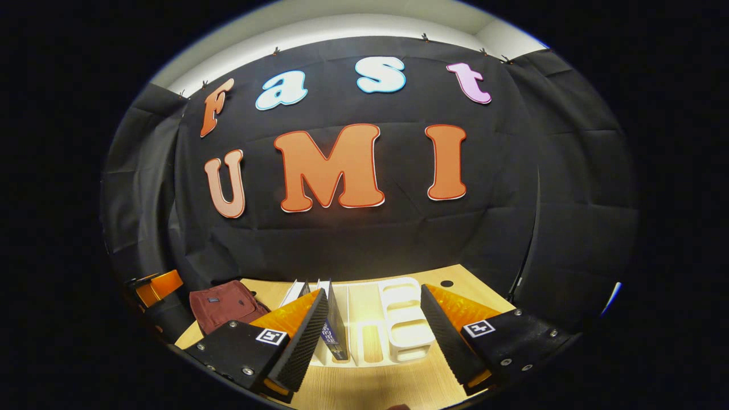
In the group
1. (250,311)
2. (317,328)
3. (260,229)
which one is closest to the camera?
(317,328)

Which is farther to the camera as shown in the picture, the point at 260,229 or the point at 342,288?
the point at 260,229

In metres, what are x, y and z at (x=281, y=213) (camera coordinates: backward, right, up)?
(-0.589, -0.292, -0.013)

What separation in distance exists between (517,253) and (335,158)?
961 millimetres

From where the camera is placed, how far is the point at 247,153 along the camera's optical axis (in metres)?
0.51

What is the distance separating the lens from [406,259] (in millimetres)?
697

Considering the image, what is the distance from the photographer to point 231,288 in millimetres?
464

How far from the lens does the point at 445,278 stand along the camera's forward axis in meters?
0.67

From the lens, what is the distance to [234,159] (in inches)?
19.86

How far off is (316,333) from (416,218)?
573 mm

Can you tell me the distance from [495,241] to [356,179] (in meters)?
0.67

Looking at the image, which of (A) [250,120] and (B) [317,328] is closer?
(B) [317,328]

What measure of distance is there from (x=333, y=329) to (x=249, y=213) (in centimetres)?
54.9

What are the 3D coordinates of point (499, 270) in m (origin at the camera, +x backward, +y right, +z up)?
(-0.681, 0.674, -0.345)

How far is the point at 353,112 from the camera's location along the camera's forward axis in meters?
0.52

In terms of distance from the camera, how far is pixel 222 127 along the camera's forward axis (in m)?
0.46

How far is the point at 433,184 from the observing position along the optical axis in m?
0.58

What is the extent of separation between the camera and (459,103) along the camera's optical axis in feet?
1.69

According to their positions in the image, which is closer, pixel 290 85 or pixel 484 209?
pixel 290 85

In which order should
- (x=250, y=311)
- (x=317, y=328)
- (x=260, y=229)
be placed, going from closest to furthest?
1. (x=317, y=328)
2. (x=250, y=311)
3. (x=260, y=229)

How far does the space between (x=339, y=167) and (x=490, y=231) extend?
2.210ft

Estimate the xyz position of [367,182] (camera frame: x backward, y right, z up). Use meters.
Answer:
(-0.568, 0.009, 0.098)

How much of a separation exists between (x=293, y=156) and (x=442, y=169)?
49.9cm
